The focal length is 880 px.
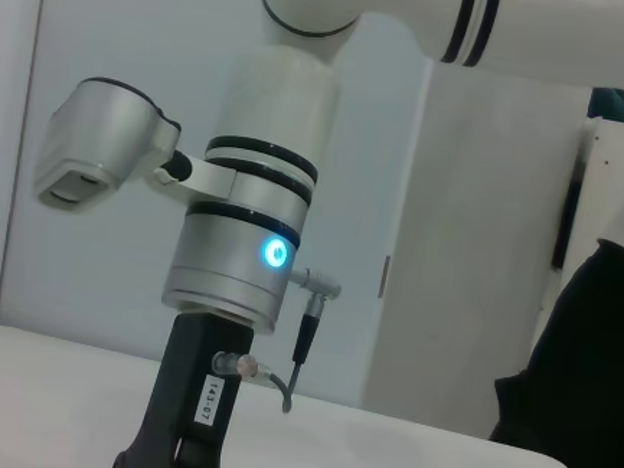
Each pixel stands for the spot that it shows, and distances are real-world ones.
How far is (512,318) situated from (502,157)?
13.03 inches

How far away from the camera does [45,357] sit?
814 millimetres

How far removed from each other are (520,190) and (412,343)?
376mm

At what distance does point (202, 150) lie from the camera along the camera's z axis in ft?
2.733

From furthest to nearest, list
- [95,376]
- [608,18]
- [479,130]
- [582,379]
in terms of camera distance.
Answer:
[479,130], [582,379], [95,376], [608,18]

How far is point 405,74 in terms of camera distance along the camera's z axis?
81.4 cm

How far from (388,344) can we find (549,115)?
557 mm

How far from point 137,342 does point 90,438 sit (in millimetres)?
219

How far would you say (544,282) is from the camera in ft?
6.001

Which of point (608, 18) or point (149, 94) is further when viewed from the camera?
point (149, 94)

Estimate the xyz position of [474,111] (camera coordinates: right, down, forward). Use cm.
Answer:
(31.9, -24.2, 176.0)

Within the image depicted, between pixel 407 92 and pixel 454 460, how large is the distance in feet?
1.089

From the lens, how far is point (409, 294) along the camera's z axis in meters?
1.807

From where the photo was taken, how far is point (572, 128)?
178.4 cm

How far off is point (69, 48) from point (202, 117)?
5.62 inches

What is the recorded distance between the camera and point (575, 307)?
102.6 cm

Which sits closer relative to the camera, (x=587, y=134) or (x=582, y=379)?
(x=582, y=379)

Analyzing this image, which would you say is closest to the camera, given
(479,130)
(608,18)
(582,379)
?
(608,18)

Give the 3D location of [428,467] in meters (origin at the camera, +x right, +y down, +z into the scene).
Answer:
(0.097, 0.195, 0.751)

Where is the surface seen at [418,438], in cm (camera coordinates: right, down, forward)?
(9.6, 18.6, 81.6)

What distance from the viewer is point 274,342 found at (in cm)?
87.0

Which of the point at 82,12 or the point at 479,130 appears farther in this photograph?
the point at 479,130

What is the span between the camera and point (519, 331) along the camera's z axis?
1.841 meters
